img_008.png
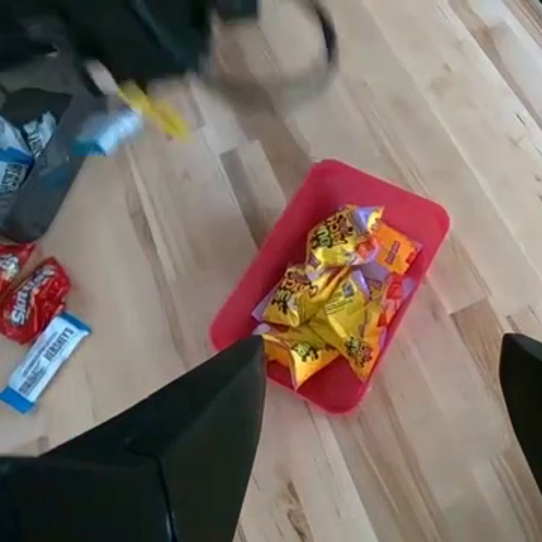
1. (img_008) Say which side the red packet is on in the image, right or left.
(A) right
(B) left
(B)
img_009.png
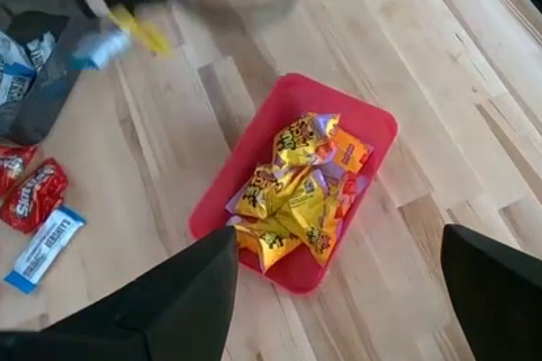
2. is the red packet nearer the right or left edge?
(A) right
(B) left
(B)
